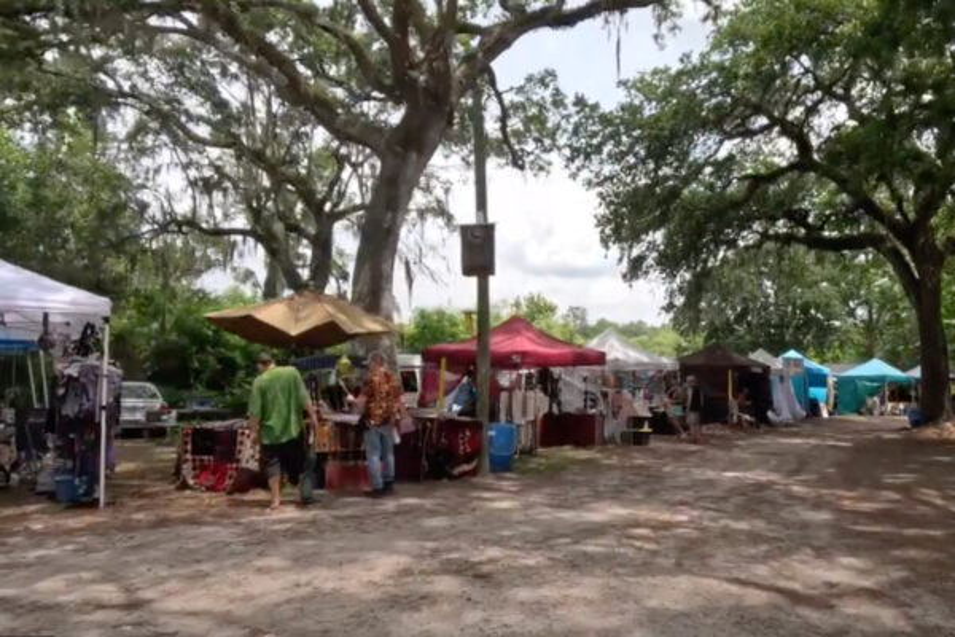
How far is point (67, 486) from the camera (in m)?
9.773
